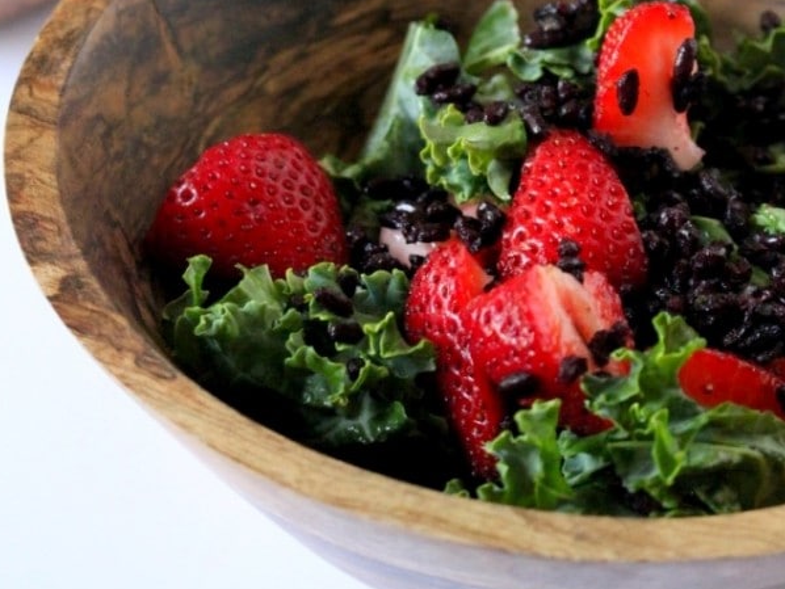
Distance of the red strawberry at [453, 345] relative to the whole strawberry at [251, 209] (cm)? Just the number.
4.8
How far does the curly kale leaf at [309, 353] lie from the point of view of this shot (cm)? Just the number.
42.5
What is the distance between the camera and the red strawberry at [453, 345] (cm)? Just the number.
43.0
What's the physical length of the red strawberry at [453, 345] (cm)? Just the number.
3.7
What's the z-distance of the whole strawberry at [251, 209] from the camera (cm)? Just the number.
45.7
